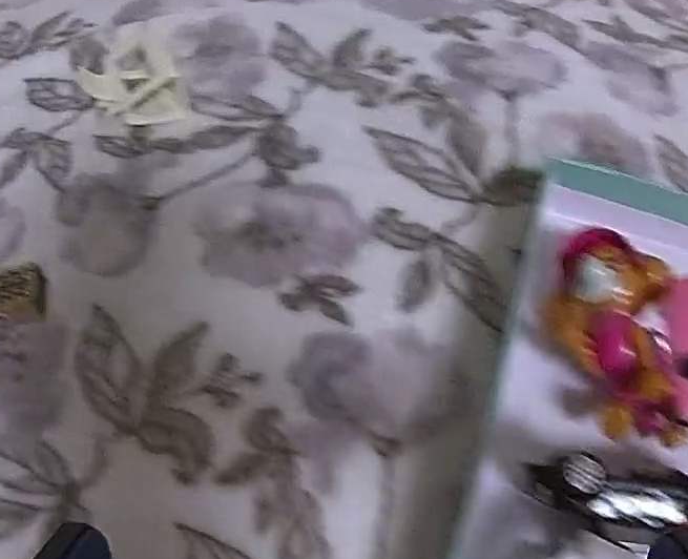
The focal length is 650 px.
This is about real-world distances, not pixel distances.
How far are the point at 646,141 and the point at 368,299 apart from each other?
0.173 meters

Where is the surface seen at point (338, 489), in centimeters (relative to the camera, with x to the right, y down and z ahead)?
(-0.2, 7.1, 21.3)

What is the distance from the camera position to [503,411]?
0.735 ft

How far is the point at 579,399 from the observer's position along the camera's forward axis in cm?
22.5

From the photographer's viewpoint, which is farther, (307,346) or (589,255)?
(307,346)

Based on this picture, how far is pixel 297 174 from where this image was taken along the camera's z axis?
0.292m

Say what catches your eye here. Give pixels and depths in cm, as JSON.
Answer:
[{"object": "green-rimmed tray", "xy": [523, 429], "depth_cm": 22.0}, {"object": "toy car", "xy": [624, 492], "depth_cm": 17.5}]

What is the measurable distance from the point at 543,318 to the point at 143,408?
15.7cm

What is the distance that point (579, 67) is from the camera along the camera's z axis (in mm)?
331

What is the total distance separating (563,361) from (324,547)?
4.40 inches

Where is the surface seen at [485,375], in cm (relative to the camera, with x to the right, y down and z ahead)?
(5.3, 3.5, 23.5)

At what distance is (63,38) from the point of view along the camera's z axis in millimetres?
368

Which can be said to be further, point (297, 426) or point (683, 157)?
point (683, 157)

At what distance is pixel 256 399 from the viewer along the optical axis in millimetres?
232

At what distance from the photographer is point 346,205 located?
28.1 cm

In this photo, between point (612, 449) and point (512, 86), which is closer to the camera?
point (612, 449)

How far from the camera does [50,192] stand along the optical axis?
29.4 cm

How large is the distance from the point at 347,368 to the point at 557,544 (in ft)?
0.326
